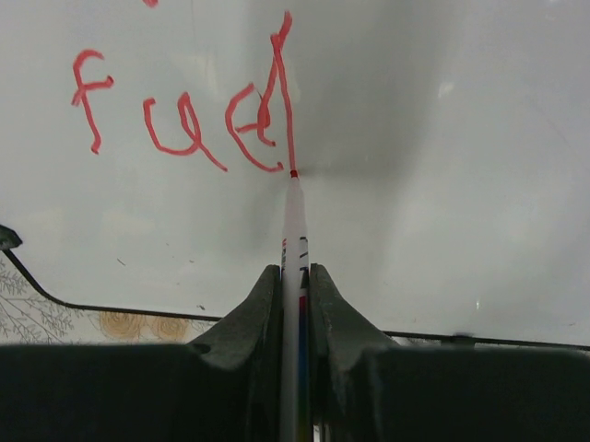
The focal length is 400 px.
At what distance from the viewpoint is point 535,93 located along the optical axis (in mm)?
144

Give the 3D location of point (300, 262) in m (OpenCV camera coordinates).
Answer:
(0.002, 0.015, 0.141)

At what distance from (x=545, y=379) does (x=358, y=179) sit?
15.5cm

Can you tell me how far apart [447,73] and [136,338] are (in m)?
0.294

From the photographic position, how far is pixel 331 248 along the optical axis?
22.1 centimetres

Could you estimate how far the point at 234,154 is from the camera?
0.594 ft

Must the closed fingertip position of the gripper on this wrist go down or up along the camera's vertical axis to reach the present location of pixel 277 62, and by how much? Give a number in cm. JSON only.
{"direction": "up", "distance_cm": 7.9}

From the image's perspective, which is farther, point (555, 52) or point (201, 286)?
point (201, 286)

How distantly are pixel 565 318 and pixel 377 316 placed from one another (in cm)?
11.5

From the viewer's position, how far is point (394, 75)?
146 mm

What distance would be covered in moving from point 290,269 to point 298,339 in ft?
0.113

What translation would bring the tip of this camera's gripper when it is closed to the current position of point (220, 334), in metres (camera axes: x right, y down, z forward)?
(-0.016, 0.004, -0.066)

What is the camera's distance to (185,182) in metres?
0.197

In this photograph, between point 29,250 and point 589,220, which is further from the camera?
point 29,250

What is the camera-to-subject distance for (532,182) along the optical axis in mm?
173

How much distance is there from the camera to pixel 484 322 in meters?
0.259

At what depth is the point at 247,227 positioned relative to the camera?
0.217 m

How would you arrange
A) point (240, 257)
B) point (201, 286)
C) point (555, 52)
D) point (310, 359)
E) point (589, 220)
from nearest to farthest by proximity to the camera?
point (310, 359), point (555, 52), point (589, 220), point (240, 257), point (201, 286)

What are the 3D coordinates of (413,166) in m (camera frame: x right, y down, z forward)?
(0.052, -0.024, 0.175)

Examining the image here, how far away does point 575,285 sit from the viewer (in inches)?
8.66

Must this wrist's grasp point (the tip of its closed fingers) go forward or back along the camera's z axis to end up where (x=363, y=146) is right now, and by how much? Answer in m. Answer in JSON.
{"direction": "forward", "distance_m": 0.021}

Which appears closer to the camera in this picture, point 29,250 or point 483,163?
point 483,163

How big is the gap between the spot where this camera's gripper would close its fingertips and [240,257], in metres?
0.094

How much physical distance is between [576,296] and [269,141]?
198 mm

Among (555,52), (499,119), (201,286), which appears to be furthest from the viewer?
(201,286)

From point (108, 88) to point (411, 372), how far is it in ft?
0.560

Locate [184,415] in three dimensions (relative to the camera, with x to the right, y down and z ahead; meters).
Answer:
(-0.011, 0.019, 0.038)
